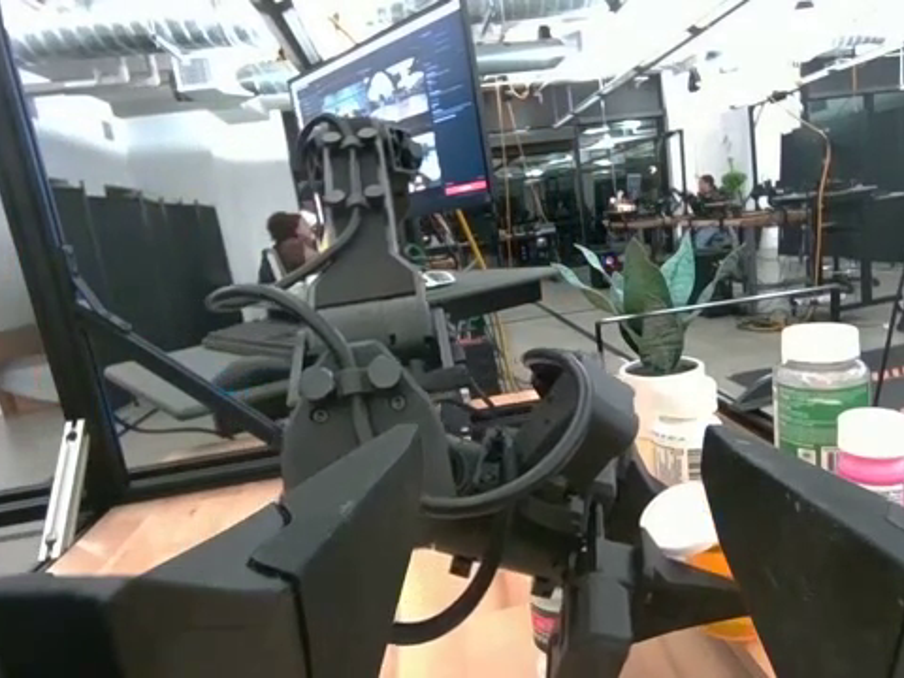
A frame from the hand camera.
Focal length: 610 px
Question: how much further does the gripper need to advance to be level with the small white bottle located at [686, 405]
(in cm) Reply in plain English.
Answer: 26.9 cm.

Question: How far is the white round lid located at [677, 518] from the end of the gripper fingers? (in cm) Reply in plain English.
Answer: Around 20.6 cm, I'd say.

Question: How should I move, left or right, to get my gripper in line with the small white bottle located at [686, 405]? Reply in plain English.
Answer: I'm going with right.

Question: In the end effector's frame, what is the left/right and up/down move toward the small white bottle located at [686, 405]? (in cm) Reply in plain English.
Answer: Move 10.5 cm right and 12.6 cm down.

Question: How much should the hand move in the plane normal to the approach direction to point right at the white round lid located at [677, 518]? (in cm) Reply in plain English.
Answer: Move the gripper 6.8 cm right and 12.6 cm down.

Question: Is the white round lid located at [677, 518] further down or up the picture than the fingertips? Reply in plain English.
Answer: In the picture, the white round lid located at [677, 518] appears further down.

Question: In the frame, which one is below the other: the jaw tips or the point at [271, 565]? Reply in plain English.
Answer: The point at [271, 565] appears below the jaw tips in the frame.

